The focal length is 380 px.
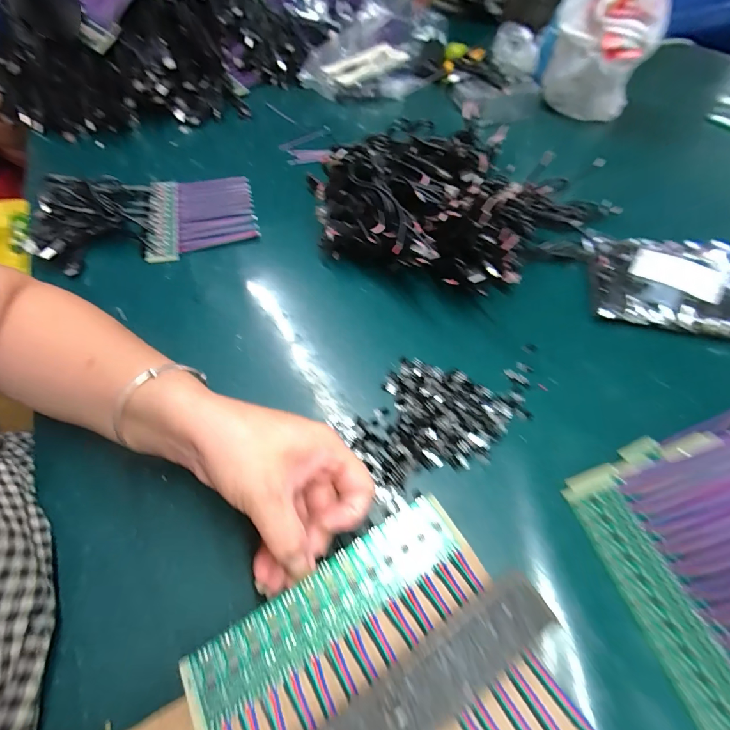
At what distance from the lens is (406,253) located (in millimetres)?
389

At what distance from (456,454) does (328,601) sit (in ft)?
0.458

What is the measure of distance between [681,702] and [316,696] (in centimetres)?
20.4

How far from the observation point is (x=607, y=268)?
0.414m

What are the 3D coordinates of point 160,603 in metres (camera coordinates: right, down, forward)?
(-0.133, 0.151, 0.245)

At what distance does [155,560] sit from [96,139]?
0.670 meters

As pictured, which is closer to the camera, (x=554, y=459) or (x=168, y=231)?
(x=554, y=459)

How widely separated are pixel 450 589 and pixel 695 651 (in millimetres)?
143

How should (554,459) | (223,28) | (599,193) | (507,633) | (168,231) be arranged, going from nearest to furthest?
(507,633)
(554,459)
(168,231)
(599,193)
(223,28)

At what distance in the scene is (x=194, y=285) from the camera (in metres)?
0.393

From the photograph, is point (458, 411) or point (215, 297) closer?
point (458, 411)

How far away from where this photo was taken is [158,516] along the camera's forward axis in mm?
270

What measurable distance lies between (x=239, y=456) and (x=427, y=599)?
13.2cm

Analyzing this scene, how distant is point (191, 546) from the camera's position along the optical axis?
0.262m

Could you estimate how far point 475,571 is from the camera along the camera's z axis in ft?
0.759

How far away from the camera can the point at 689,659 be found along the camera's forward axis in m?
0.237

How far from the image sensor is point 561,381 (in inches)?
13.70

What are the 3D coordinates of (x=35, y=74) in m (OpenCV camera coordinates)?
(-0.508, -0.449, 0.522)

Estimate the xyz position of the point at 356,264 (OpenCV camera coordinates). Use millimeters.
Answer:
(-12, -118, 427)

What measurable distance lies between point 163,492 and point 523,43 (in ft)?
2.922

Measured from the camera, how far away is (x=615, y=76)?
1.795 feet

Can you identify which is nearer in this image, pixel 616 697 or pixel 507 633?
pixel 507 633

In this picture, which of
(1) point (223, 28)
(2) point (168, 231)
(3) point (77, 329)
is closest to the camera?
(3) point (77, 329)
